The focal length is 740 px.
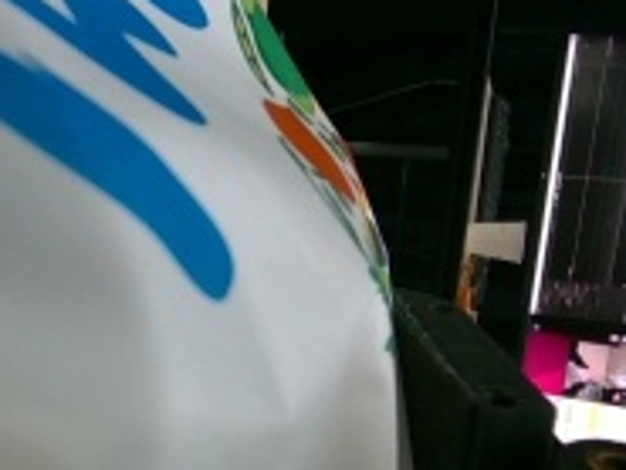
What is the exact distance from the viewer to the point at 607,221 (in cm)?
154.5

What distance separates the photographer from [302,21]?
1787 millimetres

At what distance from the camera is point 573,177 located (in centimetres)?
154.8

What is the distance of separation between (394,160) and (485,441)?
1643 mm

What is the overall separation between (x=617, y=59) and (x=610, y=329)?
1.715 feet

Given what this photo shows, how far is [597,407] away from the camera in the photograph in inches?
60.97

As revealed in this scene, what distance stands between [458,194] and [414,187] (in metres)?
0.520

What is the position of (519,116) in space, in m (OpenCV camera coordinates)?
(0.421, -0.242, 1.633)

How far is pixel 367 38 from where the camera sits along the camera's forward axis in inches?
70.35

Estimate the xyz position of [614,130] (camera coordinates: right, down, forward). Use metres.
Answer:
(0.571, -0.197, 1.531)

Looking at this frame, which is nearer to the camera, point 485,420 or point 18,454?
point 18,454

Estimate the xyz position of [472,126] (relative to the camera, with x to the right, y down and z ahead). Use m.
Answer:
(0.232, -0.159, 1.163)

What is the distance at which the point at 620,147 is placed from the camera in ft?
5.031

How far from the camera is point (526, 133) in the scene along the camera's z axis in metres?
1.631

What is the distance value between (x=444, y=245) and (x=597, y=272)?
49.6 cm

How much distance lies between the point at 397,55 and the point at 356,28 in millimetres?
124

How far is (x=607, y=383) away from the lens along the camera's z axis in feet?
5.076

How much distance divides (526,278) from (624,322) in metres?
0.203

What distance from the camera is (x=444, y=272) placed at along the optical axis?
1216 mm
